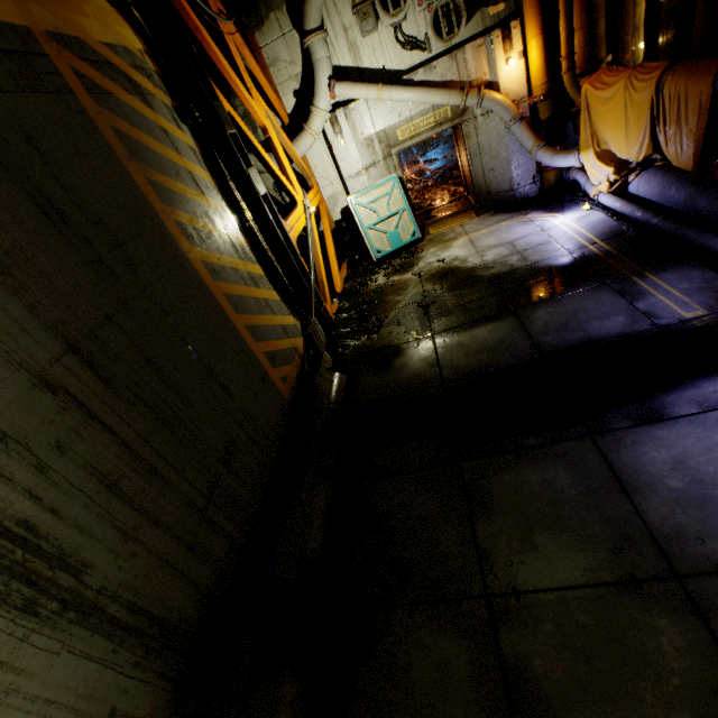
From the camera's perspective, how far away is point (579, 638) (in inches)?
111

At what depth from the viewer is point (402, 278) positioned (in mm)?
9500

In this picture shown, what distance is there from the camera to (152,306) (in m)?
3.36

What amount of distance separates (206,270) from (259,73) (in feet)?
24.0

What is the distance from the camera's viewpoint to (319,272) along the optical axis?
29.0ft

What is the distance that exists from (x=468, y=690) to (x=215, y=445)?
9.84 feet

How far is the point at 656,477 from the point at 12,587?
5.00 meters

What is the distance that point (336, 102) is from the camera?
9758 mm

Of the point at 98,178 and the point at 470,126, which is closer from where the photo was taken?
the point at 98,178

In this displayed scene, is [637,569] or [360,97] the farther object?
[360,97]

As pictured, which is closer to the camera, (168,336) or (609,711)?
(609,711)

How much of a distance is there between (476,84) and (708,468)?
32.4ft

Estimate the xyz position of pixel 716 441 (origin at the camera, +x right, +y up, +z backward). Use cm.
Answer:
(352, -81, -354)

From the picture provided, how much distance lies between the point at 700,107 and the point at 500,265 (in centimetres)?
368

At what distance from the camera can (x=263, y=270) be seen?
18.8 feet

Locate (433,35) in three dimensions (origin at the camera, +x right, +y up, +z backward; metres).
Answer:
(1.75, 7.57, -8.40)

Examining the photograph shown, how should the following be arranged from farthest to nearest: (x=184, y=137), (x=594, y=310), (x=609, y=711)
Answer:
(x=594, y=310), (x=184, y=137), (x=609, y=711)

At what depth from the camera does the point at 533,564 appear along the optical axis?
10.9 feet

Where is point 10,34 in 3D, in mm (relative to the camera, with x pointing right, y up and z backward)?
(-2714, 2530, -2797)

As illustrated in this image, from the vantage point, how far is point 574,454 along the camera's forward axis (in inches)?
157

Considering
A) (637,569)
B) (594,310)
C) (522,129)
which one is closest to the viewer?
(637,569)

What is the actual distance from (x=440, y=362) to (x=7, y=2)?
606 centimetres

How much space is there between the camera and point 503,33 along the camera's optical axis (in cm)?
856
